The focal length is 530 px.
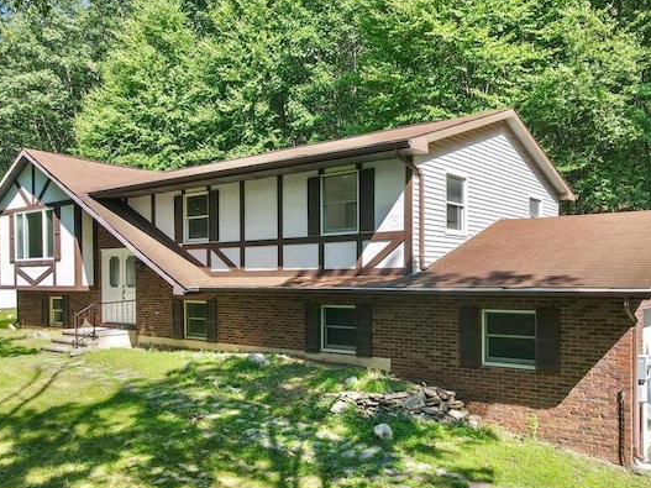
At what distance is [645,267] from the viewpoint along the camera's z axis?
8.00 meters

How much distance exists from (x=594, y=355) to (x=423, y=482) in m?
3.57

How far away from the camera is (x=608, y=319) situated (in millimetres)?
7998

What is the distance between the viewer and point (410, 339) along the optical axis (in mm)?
10176

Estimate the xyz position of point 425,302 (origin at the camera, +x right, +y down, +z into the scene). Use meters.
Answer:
(1.88, 1.09, 9.95)

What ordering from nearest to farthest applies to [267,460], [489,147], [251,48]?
[267,460] → [489,147] → [251,48]

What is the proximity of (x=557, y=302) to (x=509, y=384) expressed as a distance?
1.63m

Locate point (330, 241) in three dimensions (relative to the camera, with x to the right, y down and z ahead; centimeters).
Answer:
(11, -5, 1189)

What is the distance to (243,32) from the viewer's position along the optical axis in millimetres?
27088

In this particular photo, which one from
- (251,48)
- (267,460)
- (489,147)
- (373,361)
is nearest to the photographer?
(267,460)

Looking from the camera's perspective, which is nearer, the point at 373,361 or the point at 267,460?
the point at 267,460

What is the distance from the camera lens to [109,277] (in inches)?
644

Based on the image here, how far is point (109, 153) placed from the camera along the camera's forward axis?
2968 centimetres

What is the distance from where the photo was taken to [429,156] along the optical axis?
440 inches

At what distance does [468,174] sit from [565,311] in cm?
487

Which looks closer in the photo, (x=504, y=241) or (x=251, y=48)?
(x=504, y=241)

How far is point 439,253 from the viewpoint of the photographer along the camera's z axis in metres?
11.3

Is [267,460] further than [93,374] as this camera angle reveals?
No

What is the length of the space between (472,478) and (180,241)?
10.7 m

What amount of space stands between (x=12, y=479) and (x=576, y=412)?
7863mm

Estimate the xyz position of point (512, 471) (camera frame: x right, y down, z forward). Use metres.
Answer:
(2.49, 3.04, 7.01)

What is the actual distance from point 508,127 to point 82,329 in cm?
1301

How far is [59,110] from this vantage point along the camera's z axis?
38.5 meters
